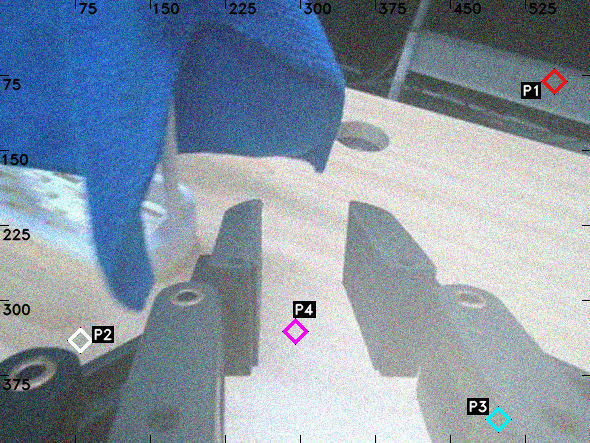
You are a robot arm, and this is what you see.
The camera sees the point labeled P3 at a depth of 5.0 centimeters.
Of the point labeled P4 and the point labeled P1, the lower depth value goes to the point labeled P4.
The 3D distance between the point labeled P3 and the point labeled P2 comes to 18.5 centimeters.
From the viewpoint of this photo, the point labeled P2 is 18.2 centimeters away.
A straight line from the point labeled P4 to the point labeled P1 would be 152.5 centimeters long.
